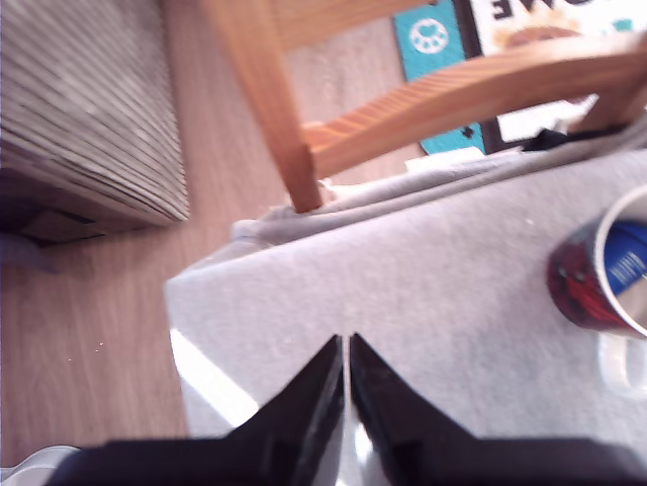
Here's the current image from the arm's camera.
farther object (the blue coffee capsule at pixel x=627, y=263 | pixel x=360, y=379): The blue coffee capsule at pixel x=627, y=263
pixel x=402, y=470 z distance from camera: 0.07 metres
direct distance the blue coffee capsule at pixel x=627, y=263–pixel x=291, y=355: 0.20 metres
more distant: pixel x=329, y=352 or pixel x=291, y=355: Pixel x=291, y=355
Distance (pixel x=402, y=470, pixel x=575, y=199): 0.30 metres
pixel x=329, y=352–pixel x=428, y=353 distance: 0.20 metres
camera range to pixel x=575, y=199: 0.31 metres
